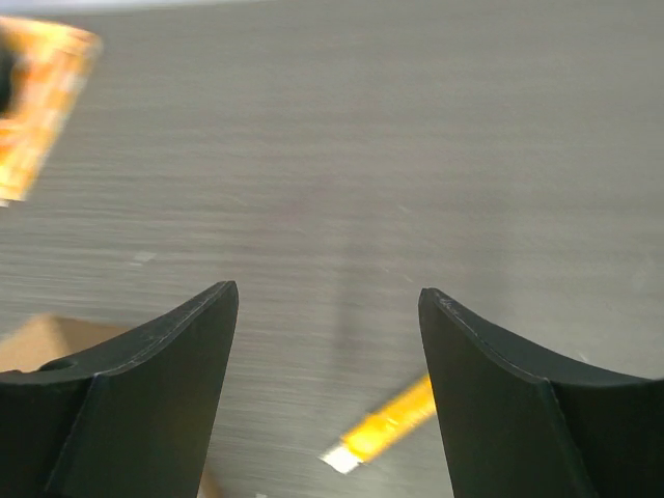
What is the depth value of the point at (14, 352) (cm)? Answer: 26.7 cm
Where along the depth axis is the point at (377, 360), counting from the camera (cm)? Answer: 32.6 cm
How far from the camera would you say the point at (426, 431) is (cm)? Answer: 30.3 cm
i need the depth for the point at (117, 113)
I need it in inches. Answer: 18.3 in
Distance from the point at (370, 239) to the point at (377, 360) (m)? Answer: 0.104 m
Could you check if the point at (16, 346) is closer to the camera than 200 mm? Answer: no
